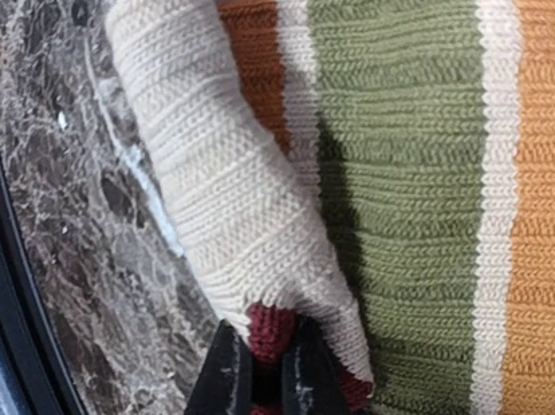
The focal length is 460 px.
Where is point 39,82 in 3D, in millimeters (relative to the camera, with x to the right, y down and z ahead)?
(-76, -40, 130)

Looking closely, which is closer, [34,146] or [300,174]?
[300,174]

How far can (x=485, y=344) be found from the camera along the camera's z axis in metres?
0.072

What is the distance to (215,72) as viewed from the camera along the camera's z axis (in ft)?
0.233

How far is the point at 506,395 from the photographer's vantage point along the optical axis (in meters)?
0.072

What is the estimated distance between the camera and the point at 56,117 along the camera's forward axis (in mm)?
128

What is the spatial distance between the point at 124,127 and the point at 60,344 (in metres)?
0.085

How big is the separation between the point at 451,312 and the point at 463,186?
0.022m

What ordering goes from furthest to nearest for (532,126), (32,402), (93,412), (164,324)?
1. (32,402)
2. (93,412)
3. (164,324)
4. (532,126)

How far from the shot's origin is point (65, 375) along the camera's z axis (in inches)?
5.87

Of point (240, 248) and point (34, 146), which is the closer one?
point (240, 248)

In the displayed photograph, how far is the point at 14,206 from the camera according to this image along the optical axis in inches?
5.76

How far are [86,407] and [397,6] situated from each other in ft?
0.520

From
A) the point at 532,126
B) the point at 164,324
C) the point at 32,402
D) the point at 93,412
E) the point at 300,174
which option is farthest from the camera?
the point at 32,402

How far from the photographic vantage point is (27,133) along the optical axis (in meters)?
0.136

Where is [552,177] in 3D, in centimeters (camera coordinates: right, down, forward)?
(4.3, -0.4, 6.3)

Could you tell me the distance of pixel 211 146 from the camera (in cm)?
7.1

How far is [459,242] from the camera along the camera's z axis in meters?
0.071

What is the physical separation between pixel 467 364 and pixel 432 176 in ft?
0.115

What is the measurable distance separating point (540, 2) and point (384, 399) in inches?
3.04

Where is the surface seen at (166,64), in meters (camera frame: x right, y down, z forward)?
(-0.017, -0.022, 0.069)

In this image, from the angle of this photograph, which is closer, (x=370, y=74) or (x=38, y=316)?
(x=370, y=74)
